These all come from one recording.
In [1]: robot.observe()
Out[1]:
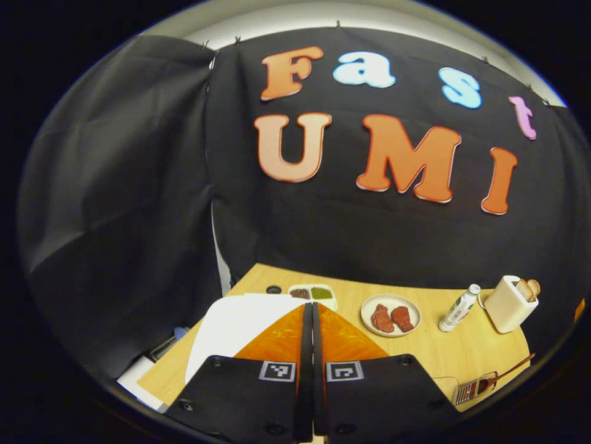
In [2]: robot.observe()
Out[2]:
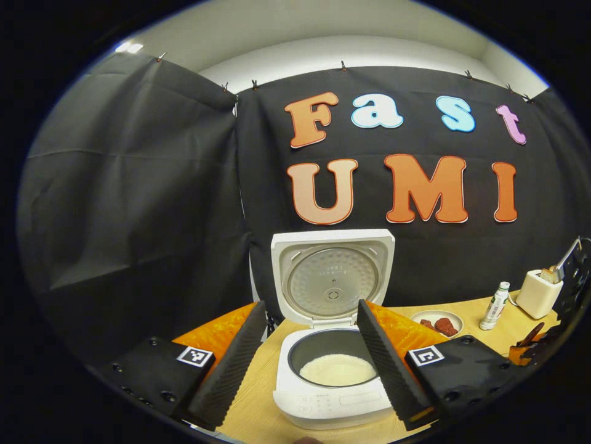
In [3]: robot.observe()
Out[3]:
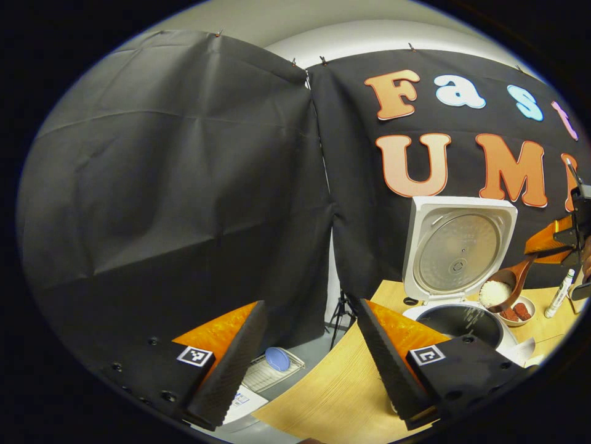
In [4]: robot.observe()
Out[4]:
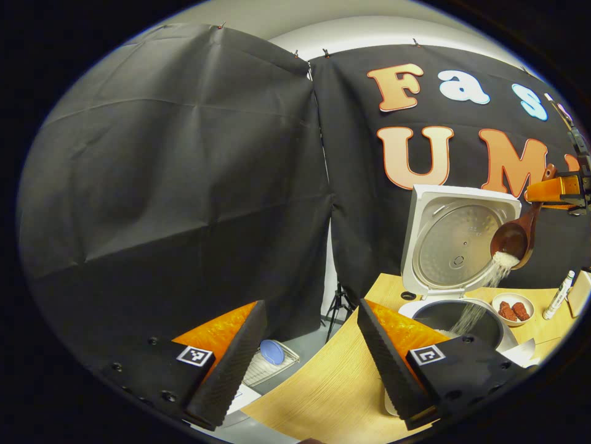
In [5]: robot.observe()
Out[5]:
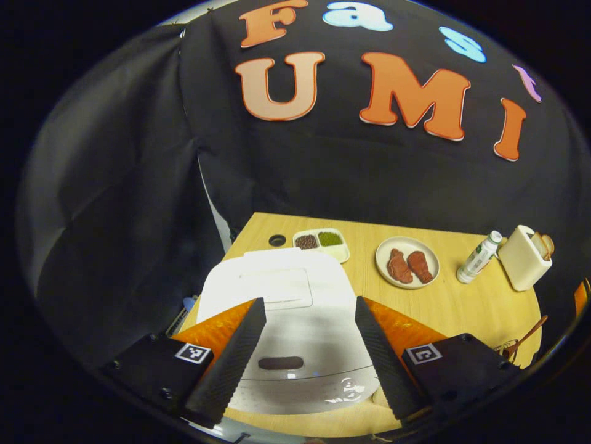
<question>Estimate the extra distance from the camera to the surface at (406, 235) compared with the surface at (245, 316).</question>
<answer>514 mm</answer>
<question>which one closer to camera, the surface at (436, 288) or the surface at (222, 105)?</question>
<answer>the surface at (436, 288)</answer>
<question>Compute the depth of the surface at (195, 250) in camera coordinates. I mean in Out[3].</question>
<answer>471 mm</answer>
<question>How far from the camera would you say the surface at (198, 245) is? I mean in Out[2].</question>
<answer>774 mm</answer>
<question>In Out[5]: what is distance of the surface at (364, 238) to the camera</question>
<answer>640 mm</answer>
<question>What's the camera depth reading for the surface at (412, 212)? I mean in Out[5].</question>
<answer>669 mm</answer>
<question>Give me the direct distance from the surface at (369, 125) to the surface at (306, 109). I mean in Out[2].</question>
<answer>360 mm</answer>
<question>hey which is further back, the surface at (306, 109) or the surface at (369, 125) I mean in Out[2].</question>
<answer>the surface at (306, 109)</answer>
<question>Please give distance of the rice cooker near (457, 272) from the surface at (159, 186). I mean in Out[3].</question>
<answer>721 mm</answer>
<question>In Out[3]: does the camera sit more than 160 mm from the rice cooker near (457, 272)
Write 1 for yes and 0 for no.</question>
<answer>1</answer>
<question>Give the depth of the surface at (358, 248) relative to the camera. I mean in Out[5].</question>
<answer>598 mm</answer>
